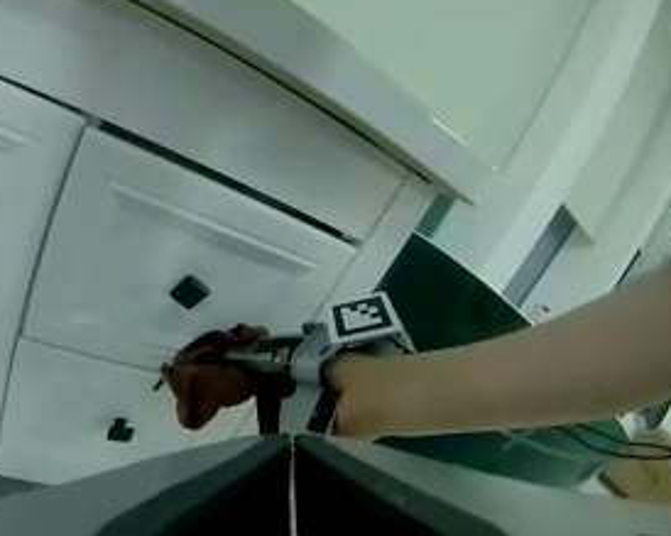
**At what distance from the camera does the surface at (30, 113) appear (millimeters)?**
211

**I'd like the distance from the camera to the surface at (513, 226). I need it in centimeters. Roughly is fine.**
127

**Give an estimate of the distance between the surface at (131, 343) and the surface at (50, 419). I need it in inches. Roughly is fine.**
6

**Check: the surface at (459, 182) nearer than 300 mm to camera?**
No

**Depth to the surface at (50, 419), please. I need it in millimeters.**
339

